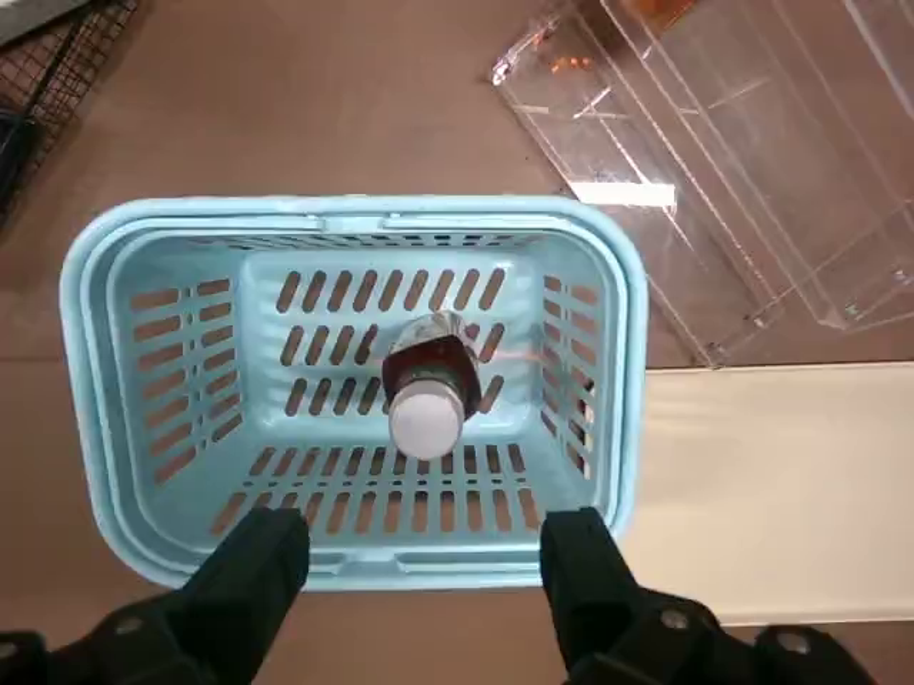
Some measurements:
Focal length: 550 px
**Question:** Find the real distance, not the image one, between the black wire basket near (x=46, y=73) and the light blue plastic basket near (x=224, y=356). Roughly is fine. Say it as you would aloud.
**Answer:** Twenty-four centimetres

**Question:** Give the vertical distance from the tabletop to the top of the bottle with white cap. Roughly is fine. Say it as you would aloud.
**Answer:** Twenty centimetres

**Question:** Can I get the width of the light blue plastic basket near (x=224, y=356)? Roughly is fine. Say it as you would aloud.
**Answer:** Thirty-two centimetres

